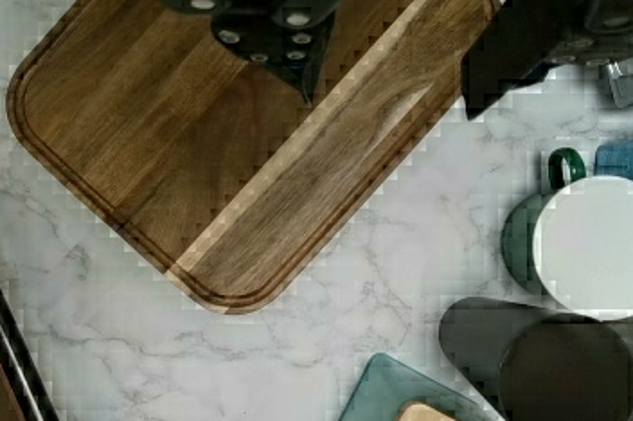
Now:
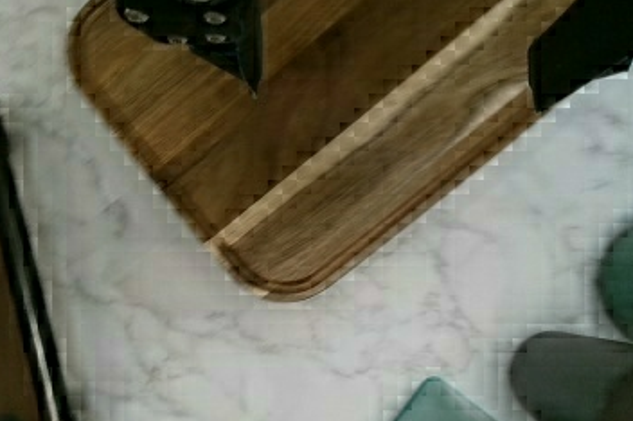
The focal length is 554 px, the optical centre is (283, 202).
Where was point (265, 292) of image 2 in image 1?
[225, 308]
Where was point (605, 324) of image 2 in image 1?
[510, 285]
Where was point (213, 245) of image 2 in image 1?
[172, 274]
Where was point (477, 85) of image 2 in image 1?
[381, 99]
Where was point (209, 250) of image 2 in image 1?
[170, 279]
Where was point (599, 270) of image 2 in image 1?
[501, 240]
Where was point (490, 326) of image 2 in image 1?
[420, 302]
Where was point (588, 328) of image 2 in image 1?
[498, 290]
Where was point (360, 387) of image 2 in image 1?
[320, 373]
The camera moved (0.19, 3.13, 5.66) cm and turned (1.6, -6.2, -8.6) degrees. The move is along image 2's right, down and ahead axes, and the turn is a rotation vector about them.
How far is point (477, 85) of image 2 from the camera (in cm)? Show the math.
Same point in image 1: (381, 99)
Lens distortion: small
Without the rotation = (381, 99) rotated by (-1.6, 6.2, 8.6) degrees = (457, 133)
Parallax in y = 133 − 85 = 48 px
Pixels from centre = 133 − 202 = -69 px
Depth = (focal length × move down − pixels from centre × move ahead) ÷ parallax = (554 × 3.13 − (-69) × 5.66) ÷ 48 = (1734.02 − (-390.54)) ÷ 48 = 2124.56 ÷ 48 = 44.3 cm
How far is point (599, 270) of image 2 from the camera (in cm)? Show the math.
Same point in image 1: (501, 240)
Lens distortion: small
Without the rotation = (501, 240) rotated by (-1.6, 6.2, 8.6) degrees = (564, 296)
Parallax in x = 564 − 599 = -35 px
Pixels from centre = 564 − 283 = 281 px
Depth = (focal length × move right − pixels from centre × move ahead) ÷ parallax = (554 × 0.19 − 281 × 5.66) ÷ (-35) = (105.26 − 1590.46) ÷ (-35) = -1485.2 ÷ (-35) = 42.4 cm
